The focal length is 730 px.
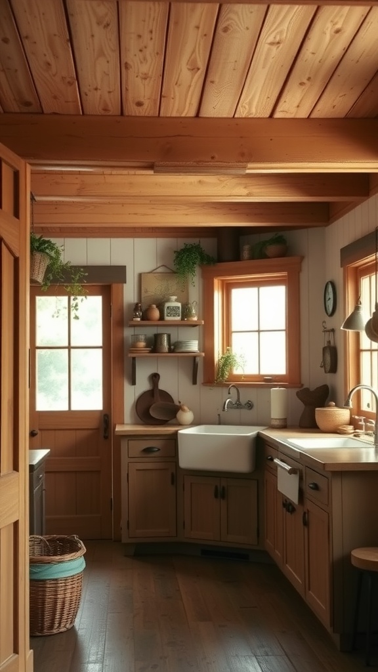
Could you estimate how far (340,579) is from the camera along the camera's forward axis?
3.58 metres

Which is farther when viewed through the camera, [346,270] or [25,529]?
[346,270]

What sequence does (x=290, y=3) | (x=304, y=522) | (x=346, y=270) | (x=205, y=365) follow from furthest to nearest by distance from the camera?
(x=205, y=365) → (x=346, y=270) → (x=304, y=522) → (x=290, y=3)

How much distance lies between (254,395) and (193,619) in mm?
2191

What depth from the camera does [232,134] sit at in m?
3.50

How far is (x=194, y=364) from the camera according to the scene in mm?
6078

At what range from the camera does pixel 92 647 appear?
3738mm

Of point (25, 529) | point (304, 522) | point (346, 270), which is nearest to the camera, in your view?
point (25, 529)

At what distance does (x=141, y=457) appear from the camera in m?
5.61

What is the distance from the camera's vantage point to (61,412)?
20.1 ft

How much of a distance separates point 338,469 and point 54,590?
1661mm

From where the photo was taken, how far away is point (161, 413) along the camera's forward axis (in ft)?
19.8

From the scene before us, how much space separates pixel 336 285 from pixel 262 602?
2296 mm

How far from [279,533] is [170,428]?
1.35m

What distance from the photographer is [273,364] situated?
6016 millimetres

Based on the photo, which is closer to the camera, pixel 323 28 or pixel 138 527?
pixel 323 28

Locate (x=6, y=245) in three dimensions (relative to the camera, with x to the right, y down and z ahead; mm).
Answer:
(-774, -386, 3113)

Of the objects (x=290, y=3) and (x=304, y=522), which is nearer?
(x=290, y=3)

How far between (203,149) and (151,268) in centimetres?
275

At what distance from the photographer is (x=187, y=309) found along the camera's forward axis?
6.05 meters

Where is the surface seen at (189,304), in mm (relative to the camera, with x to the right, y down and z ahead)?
(8, -258, 6062)

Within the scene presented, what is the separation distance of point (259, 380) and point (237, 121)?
290cm

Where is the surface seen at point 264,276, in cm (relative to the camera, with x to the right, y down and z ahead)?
(61, -49, 598)
